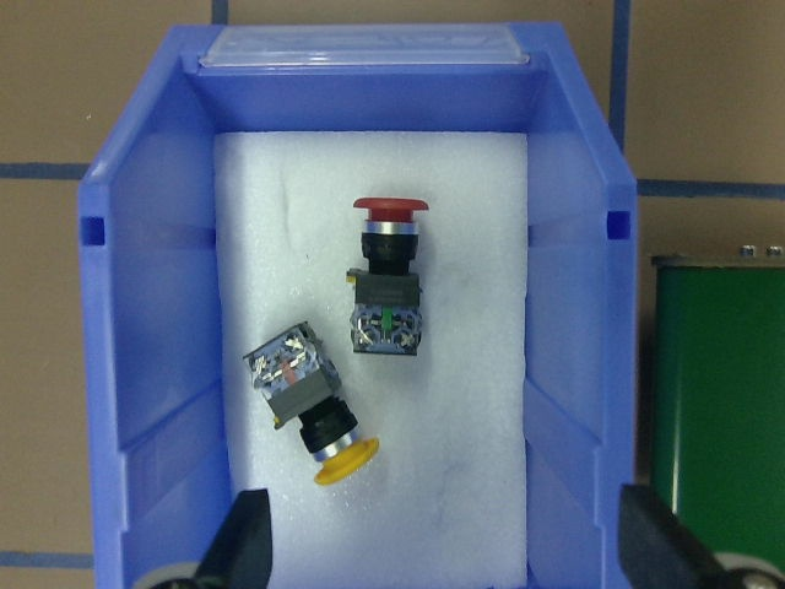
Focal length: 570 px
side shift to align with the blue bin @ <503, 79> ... 38mm right
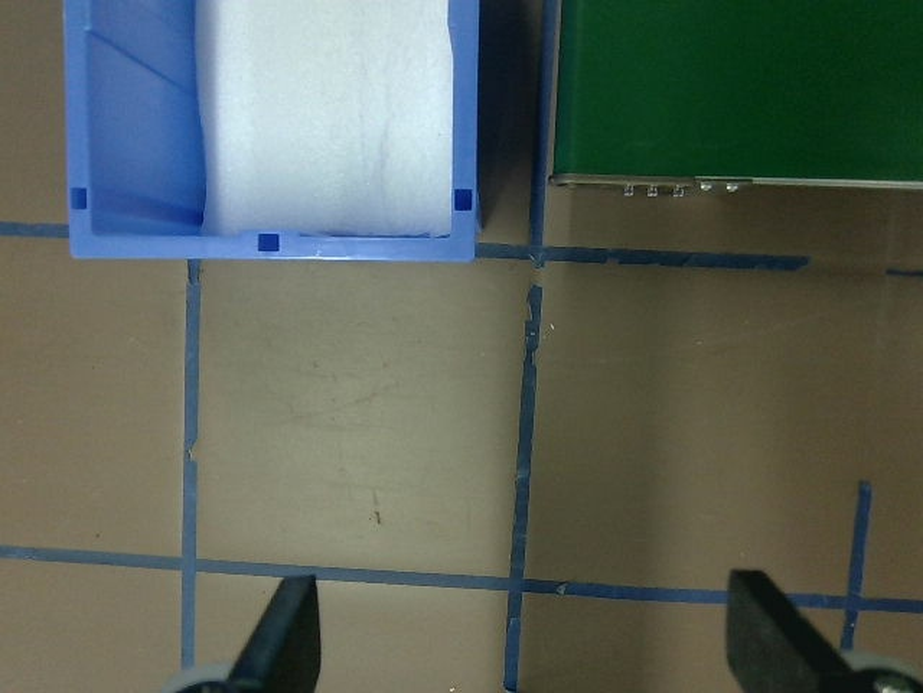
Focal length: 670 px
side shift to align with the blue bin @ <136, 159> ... 195mm left
